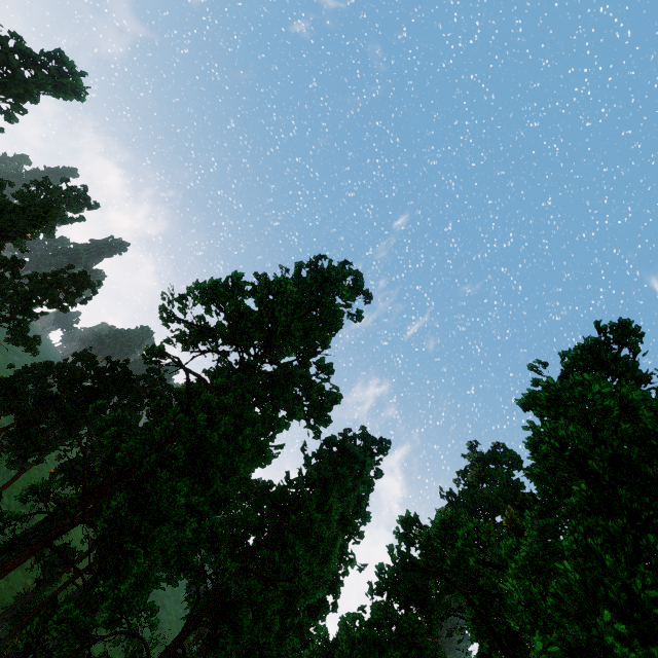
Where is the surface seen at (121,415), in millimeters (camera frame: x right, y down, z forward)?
(-13450, 5640, 21359)

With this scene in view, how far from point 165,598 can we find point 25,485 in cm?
4207

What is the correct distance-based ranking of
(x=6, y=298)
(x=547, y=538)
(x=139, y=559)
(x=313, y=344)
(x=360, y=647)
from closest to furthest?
1. (x=547, y=538)
2. (x=360, y=647)
3. (x=139, y=559)
4. (x=313, y=344)
5. (x=6, y=298)

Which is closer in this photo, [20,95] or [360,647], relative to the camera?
[360,647]

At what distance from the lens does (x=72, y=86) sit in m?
71.3

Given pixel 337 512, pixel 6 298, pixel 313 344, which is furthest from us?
pixel 6 298

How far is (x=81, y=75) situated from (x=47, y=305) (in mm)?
57664

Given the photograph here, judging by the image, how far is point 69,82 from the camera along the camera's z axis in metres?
69.7

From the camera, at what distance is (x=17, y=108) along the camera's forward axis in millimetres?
65062

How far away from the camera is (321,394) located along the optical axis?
3078cm

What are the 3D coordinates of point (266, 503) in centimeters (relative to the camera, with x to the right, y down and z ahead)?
(-460, 1289, 2433)

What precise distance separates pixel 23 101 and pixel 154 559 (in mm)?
90760

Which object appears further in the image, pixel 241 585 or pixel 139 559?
pixel 241 585

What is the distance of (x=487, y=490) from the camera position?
165 feet

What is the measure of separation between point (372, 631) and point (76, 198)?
79448 mm

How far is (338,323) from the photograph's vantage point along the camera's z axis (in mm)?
43188

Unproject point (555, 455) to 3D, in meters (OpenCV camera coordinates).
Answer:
(7.76, 4.34, 11.26)

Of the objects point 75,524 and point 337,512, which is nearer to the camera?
point 75,524

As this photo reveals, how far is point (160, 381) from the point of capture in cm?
5100

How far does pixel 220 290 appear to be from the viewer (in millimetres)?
28016

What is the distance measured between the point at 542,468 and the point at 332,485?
16.2 m

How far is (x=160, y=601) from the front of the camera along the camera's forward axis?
74.8 meters

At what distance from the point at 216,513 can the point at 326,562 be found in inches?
284
